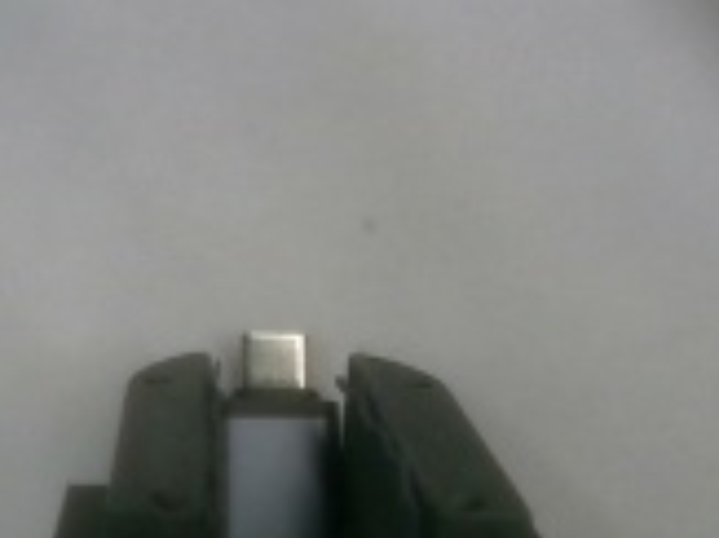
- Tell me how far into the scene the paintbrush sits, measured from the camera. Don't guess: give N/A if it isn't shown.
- N/A
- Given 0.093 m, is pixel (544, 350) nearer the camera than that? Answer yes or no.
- No.
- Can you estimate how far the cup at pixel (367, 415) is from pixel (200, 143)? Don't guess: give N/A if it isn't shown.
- N/A
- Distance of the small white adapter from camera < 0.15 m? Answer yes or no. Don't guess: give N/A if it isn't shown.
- Yes.
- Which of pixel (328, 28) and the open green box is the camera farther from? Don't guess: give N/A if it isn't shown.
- N/A
